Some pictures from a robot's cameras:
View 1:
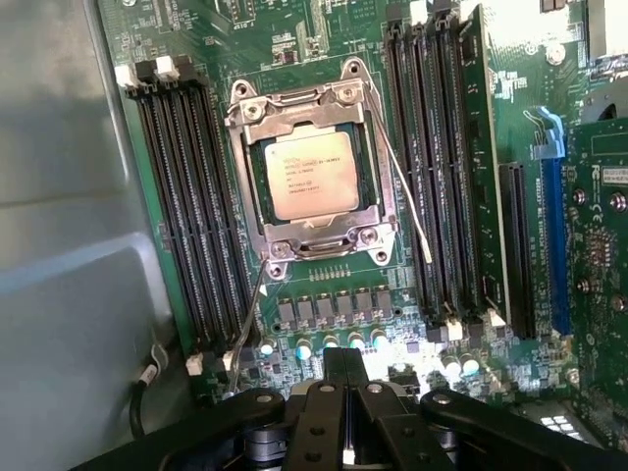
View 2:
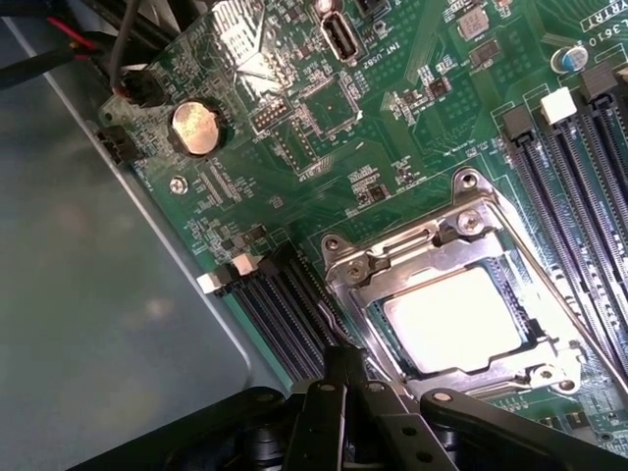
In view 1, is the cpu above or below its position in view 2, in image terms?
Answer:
above
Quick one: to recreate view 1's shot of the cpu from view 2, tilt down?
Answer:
yes
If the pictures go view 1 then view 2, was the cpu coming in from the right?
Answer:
no
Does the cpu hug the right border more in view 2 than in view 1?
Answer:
yes
